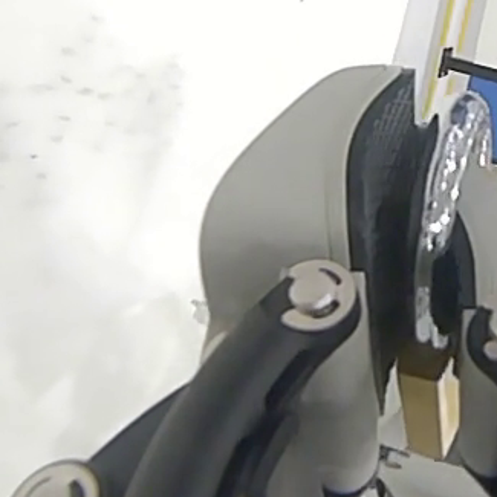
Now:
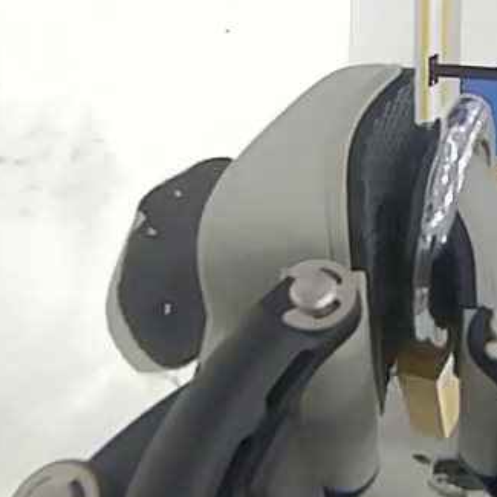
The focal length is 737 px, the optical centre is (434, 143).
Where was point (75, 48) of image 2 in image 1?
out of view
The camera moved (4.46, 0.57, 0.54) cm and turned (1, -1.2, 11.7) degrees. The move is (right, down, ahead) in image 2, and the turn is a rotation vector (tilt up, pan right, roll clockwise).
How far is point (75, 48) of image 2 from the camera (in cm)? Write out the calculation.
Match in image 1: out of view, so can't triangulate
Estimated depth ≈ 36.1 cm
